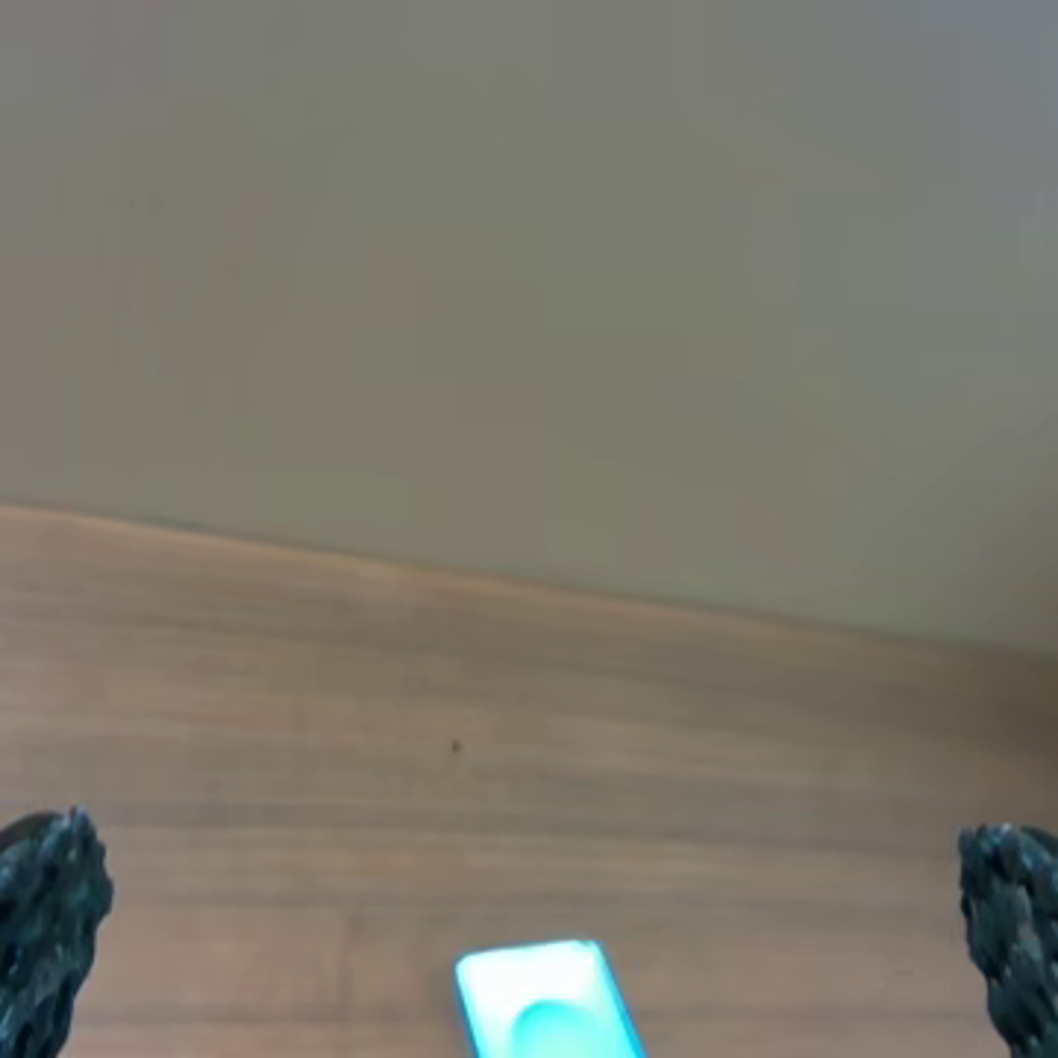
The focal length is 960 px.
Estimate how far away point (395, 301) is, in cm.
55.7
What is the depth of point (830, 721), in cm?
64.6
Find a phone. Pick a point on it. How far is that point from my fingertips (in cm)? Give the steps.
Where the fingertips would meet: pixel (538, 869), depth ~ 9.5 cm
Phone: pixel (542, 1003), depth ~ 39.4 cm
Ahead = object depth - fingertip depth = 39.4 - 9.5 = 29.9 cm
Right of the fingertips ~ -0.2 cm
Down from the fingertips ~ 16.2 cm
Straight-line distance = sqrt(ahead**2 + right**2 + down**2) = sqrt(29.9**2 + (-0.2)**2 + 16.2**2) = 34.0 cm
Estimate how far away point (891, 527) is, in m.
0.715
